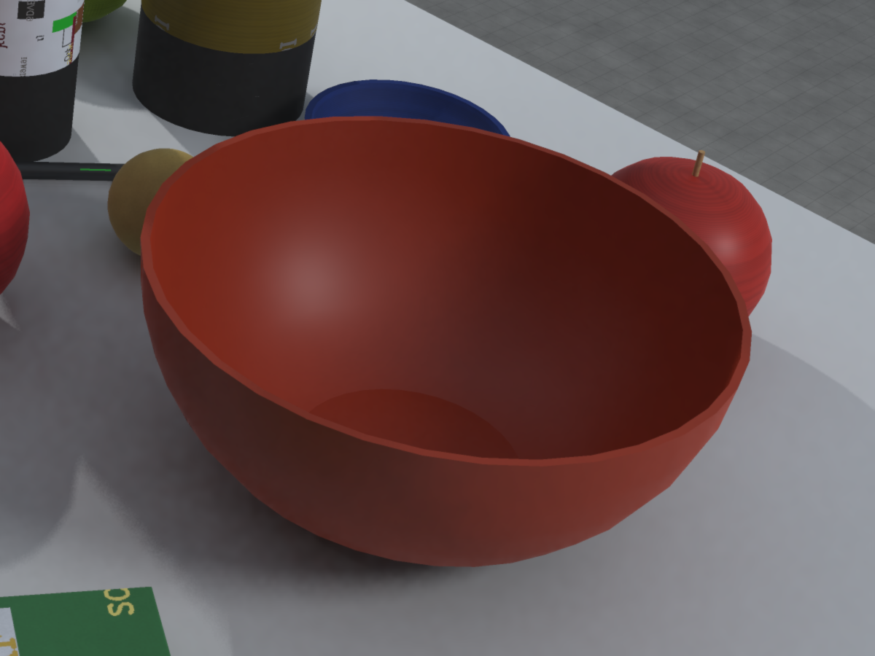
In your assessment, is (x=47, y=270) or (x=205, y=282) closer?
(x=205, y=282)

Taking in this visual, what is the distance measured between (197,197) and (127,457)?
91 millimetres

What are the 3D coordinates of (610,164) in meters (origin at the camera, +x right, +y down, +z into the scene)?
(0.078, -0.073, 0.908)

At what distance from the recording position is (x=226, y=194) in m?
0.70

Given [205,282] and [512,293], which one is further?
[512,293]

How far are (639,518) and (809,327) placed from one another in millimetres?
163

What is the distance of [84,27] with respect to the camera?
924 millimetres

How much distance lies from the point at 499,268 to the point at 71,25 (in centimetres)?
20.0

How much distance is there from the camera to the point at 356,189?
2.418 ft

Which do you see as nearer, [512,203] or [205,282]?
[205,282]

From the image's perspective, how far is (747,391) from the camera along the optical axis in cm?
77.8

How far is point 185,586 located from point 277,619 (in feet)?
0.10

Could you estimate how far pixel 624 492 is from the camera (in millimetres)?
602

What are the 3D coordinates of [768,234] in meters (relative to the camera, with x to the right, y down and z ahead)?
(0.126, -0.036, 0.772)

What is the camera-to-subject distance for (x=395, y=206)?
2.439 ft

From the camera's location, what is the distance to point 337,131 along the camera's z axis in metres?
0.72

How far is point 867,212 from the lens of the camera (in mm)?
2316
